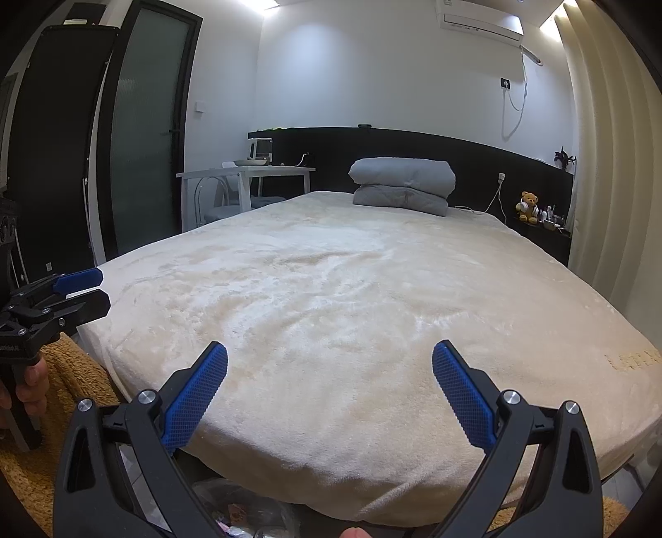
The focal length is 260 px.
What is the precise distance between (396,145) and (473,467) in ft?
6.751

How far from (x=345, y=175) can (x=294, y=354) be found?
1.927 meters

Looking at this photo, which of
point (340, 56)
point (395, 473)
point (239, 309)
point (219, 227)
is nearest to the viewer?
point (395, 473)

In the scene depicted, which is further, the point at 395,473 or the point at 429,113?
the point at 429,113

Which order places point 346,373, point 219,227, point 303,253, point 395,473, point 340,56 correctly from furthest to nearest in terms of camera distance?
1. point 340,56
2. point 219,227
3. point 303,253
4. point 346,373
5. point 395,473

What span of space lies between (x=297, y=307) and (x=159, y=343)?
0.218m

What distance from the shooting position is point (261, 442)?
210 millimetres

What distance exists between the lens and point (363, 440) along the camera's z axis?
20.3cm

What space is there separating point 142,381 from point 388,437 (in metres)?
0.312

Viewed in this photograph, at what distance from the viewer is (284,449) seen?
0.672ft

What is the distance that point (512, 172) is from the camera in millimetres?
1529

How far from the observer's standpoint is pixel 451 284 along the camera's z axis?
1.564 ft

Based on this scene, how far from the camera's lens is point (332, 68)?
169.0 cm

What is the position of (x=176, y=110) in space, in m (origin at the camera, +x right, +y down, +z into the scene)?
(-1.036, -1.126, 1.241)

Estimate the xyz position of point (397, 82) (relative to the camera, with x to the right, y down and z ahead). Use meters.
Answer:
(0.575, -1.580, 1.602)

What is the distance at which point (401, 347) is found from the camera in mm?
302

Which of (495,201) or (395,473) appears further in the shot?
(495,201)

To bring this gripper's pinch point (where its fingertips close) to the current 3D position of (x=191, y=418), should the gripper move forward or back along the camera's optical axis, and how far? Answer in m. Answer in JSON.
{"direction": "back", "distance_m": 0.058}

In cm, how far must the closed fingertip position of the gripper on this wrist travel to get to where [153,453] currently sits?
10.0

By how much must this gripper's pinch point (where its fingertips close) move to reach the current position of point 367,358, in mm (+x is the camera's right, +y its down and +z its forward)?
(46, 63, 159)

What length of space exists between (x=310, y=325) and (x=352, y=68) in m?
2.270

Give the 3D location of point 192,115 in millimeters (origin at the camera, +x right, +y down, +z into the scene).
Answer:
(-982, -1155, 1384)

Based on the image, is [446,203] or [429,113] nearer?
[446,203]

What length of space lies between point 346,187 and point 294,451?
2.032m

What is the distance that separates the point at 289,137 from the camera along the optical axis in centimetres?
200.3

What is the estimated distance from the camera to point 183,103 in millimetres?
1256

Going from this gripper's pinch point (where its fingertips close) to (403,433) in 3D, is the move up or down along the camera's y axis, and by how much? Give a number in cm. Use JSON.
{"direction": "down", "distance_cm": 11.8}
